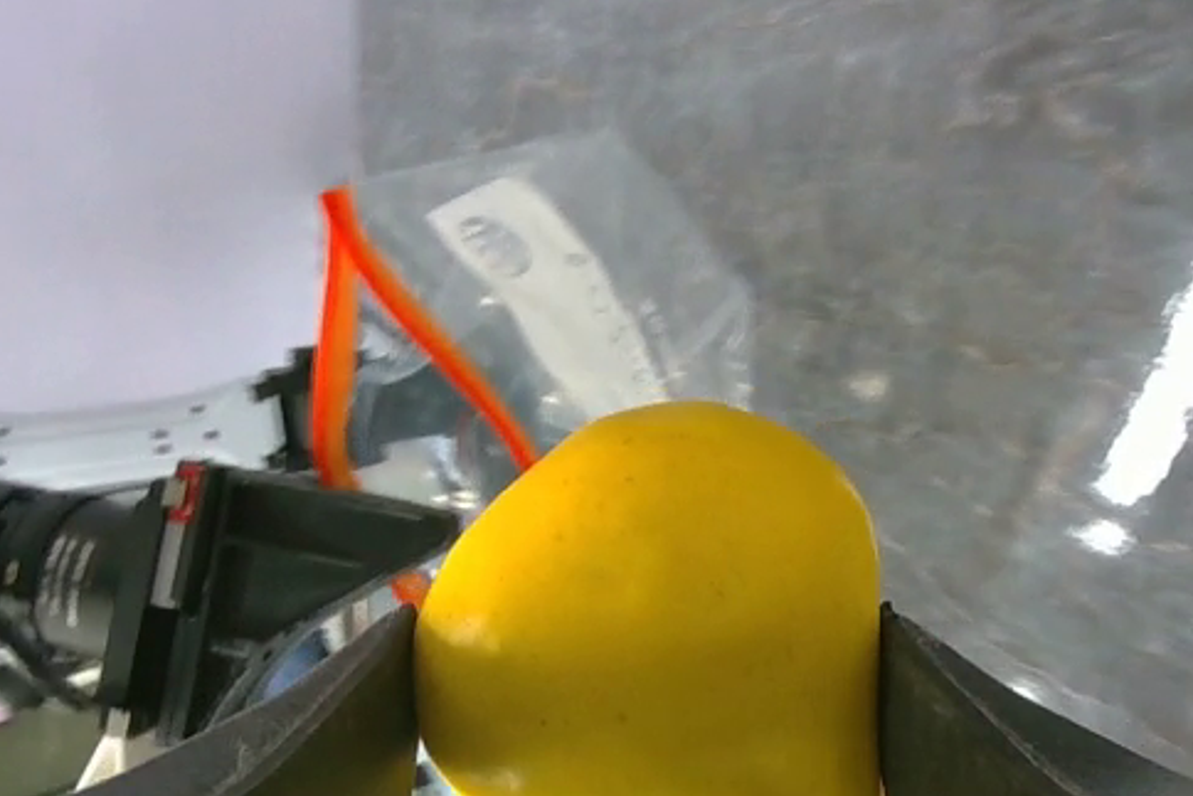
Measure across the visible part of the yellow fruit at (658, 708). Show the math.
Actual size ≈ 6.5 cm
Endpoints: (421, 722), (874, 696)
Size in the image = sqrt((874 - 421)^2 + (722 - 696)^2) = 454 px
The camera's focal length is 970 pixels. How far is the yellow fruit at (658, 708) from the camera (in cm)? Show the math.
Depth = focal length * actual size / size in the image = 970 * 6.5 / 454 = 13.9 cm
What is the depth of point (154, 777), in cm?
8.7
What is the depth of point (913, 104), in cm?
35.9
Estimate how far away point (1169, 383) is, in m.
0.302
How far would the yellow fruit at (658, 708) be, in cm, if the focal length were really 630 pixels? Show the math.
Depth = focal length * actual size / size in the image = 630 * 6.5 / 454 = 9.0 cm
